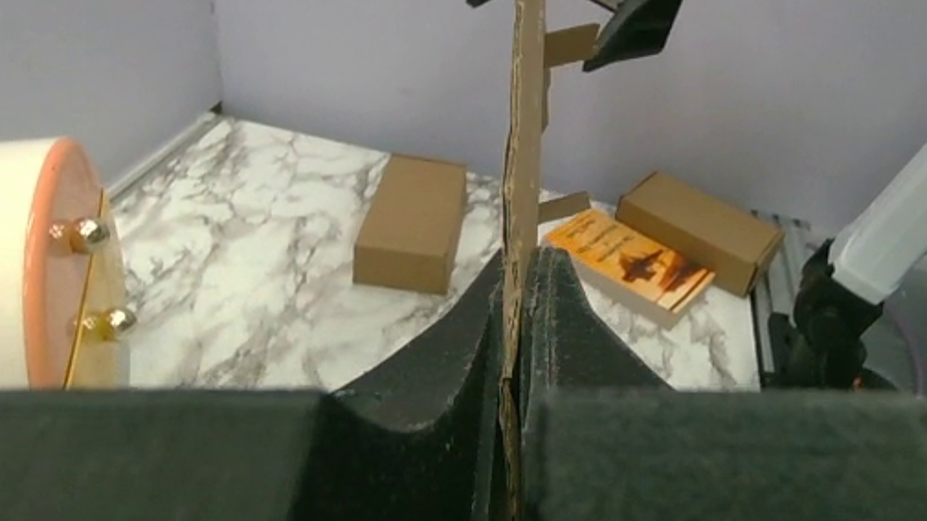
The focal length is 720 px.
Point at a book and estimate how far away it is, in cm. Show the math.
Position in the image: (636, 270)
Endpoints: (559, 228), (692, 301)
Size in pixels = sqrt((692 - 559)^2 + (301 - 228)^2) = 152 px
True size: about 17.5 cm
Distance = focal length * true size / size in pixels = 720 * 17.5 / 152 = 82.9 cm
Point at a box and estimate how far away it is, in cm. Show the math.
Position in the image: (406, 239)
Endpoints: (366, 215), (460, 234)
Size in pixels = sqrt((460 - 366)^2 + (234 - 215)^2) = 96 px
True size: about 10.0 cm
Distance = focal length * true size / size in pixels = 720 * 10.0 / 96 = 75.0 cm
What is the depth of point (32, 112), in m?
0.677
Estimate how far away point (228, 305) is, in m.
0.680
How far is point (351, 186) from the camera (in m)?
0.880
